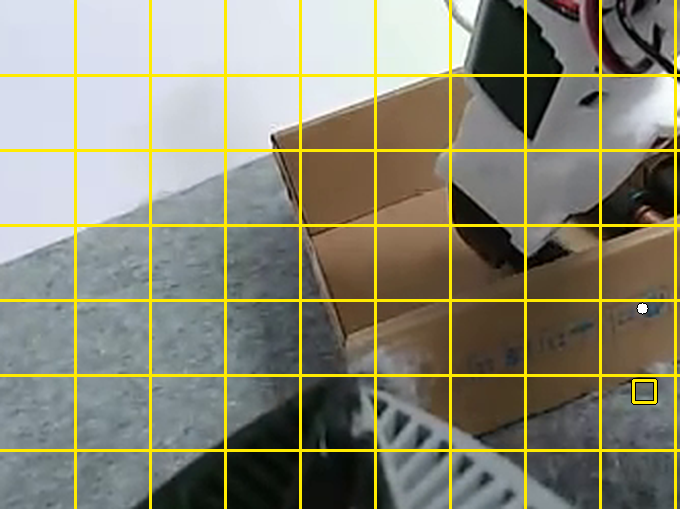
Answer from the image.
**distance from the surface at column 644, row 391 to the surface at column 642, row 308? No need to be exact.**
3 centimeters

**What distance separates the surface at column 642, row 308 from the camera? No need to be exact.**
27 centimeters

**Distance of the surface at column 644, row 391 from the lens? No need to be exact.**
27 centimeters

